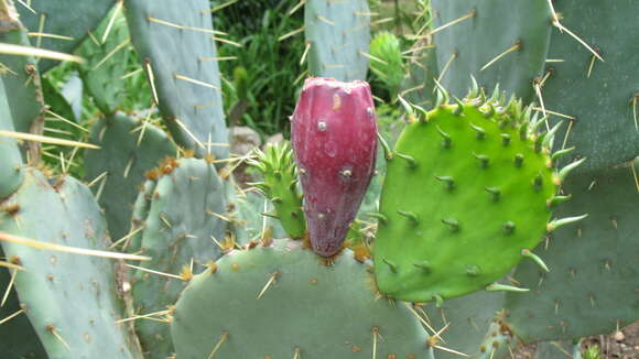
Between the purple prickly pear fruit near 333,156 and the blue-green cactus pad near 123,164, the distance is 15 inches.
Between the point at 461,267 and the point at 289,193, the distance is 3 inches.
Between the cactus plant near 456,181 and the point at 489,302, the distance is 9 inches.
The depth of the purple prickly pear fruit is 18 inches.
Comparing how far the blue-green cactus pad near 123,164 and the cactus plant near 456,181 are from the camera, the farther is the blue-green cactus pad.
